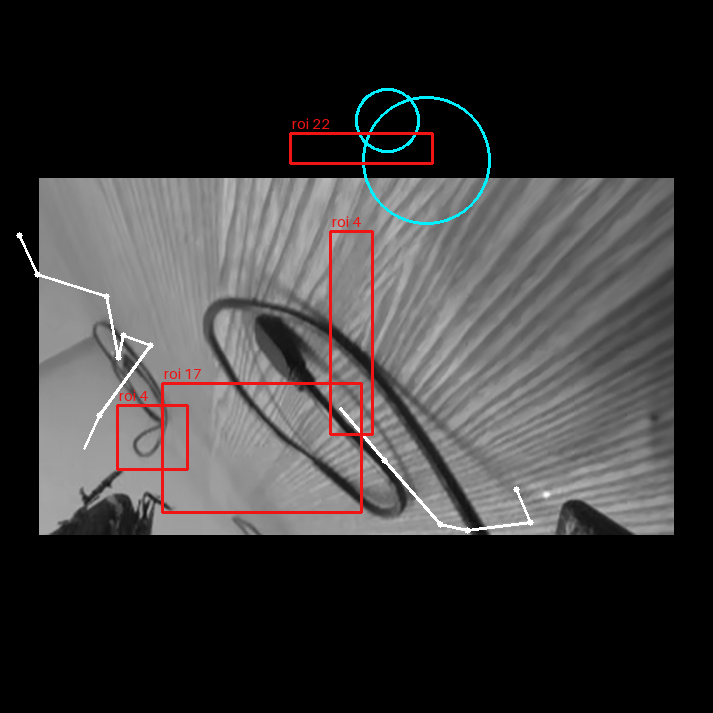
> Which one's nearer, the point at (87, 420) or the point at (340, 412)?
The point at (340, 412)
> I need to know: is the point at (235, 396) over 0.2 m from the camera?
Yes
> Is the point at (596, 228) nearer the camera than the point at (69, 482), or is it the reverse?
The point at (596, 228)
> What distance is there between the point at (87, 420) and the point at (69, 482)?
Approximately 0.113 m
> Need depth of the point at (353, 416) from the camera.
Approximately 0.221 m
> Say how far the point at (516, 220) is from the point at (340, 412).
Approximately 0.144 m
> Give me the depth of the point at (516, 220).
Approximately 0.100 m
